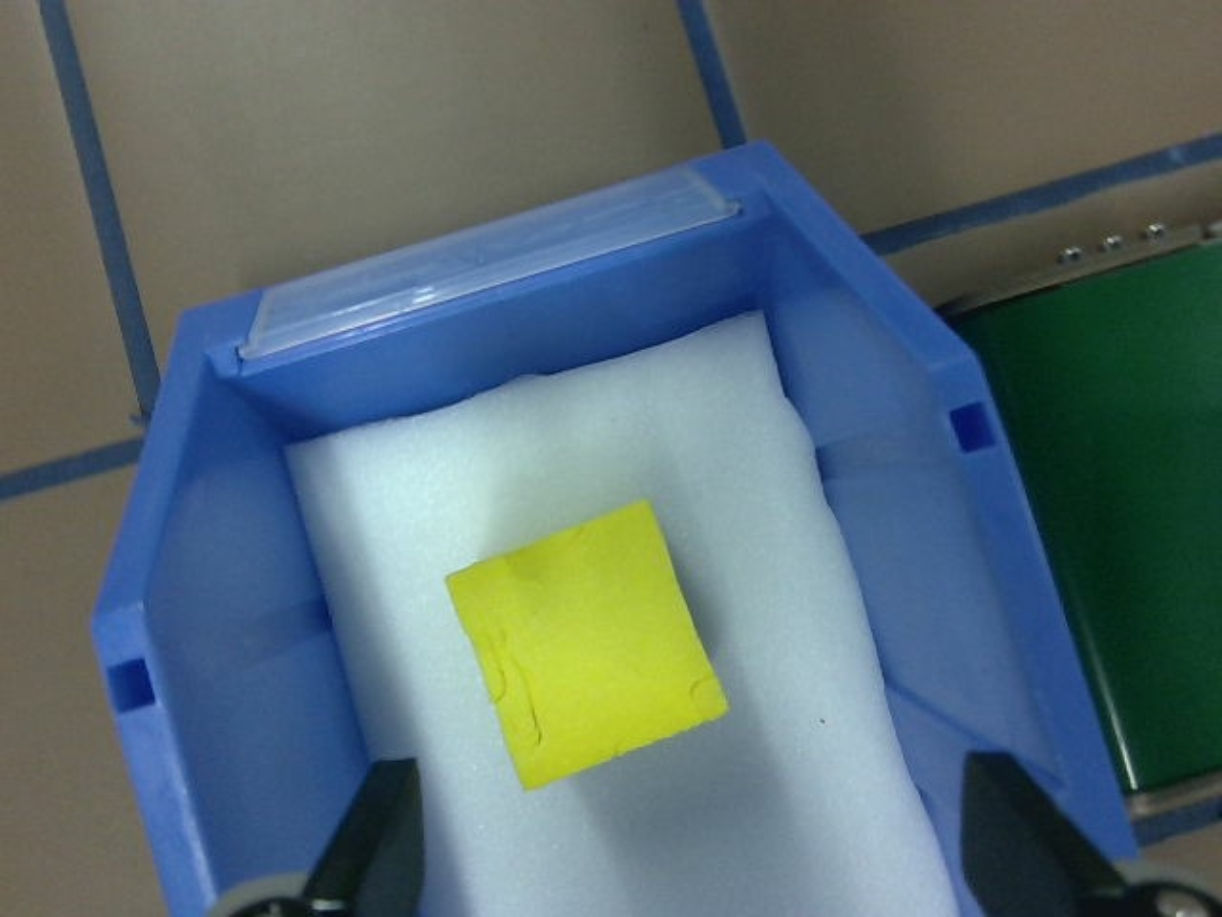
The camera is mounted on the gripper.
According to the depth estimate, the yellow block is 235 mm from the camera.
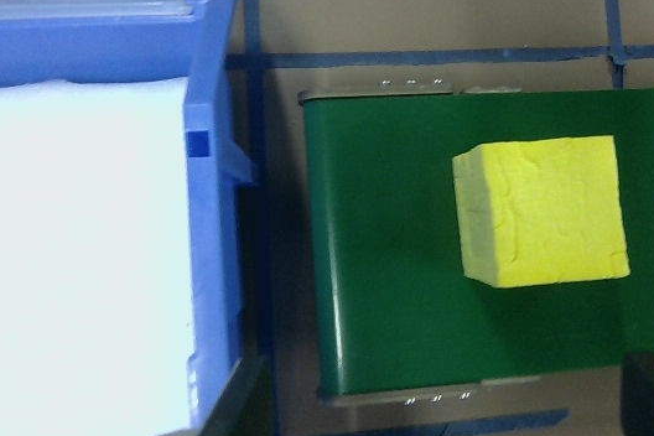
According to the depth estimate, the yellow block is 247 mm from the camera.
